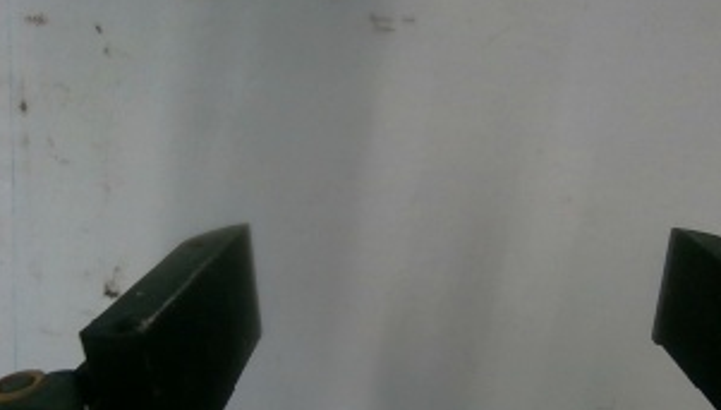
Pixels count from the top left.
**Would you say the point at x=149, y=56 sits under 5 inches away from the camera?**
no

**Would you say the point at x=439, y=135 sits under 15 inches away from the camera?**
yes

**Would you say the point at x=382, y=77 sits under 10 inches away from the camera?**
yes

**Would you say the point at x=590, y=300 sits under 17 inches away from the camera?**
yes

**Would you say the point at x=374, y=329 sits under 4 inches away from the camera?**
no

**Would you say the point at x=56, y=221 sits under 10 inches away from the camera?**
yes

